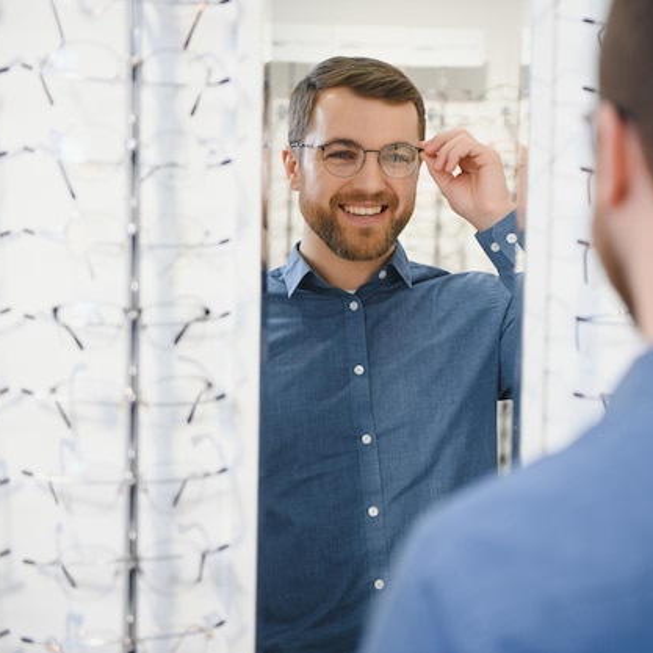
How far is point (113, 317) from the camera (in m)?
1.002
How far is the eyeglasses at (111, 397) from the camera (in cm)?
100.7
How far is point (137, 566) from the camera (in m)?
1.019
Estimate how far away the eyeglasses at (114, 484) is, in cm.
101.1
